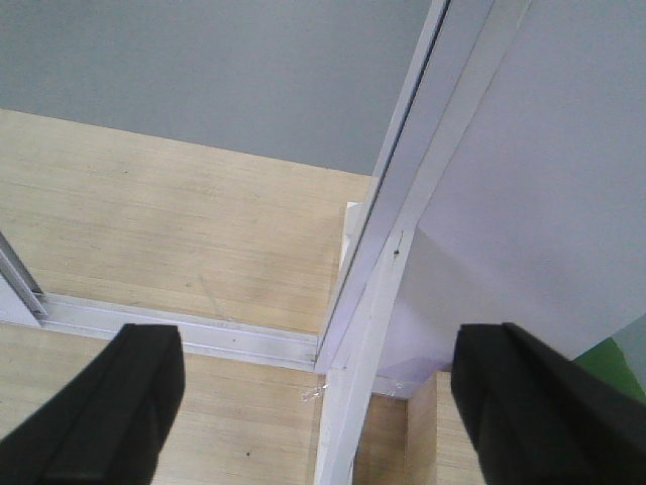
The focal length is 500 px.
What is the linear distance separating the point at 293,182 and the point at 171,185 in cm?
32.7

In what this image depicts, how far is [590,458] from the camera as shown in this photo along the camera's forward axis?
82 mm

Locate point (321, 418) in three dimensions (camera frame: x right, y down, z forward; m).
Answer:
(-0.005, 0.391, 1.021)

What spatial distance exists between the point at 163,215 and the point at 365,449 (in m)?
0.729

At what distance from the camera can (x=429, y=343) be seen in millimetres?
902

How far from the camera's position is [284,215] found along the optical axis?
132.3 centimetres

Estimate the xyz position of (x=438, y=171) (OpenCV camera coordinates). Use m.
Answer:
(0.126, -0.061, 0.548)

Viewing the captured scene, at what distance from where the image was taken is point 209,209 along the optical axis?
1299 millimetres

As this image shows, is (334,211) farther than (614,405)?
Yes

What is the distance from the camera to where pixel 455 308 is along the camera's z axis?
79.3 cm

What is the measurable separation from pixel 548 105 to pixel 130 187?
109.4 centimetres

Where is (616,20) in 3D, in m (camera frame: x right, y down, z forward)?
(0.232, -0.164, 0.399)

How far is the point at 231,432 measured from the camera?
1001 millimetres

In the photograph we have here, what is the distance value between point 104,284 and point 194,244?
220 mm

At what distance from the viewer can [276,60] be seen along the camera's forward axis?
1.511 m

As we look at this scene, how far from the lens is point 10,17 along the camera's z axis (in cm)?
149.2

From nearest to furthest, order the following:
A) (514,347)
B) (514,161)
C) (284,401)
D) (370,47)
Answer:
(514,347) → (514,161) → (284,401) → (370,47)

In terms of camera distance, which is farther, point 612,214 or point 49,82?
point 49,82

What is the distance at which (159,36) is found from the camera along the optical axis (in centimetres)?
154.4

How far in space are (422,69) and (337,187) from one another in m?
0.968

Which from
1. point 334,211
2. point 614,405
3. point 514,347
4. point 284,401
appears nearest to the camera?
point 614,405

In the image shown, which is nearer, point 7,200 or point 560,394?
point 560,394

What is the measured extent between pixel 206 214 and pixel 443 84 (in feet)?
3.083
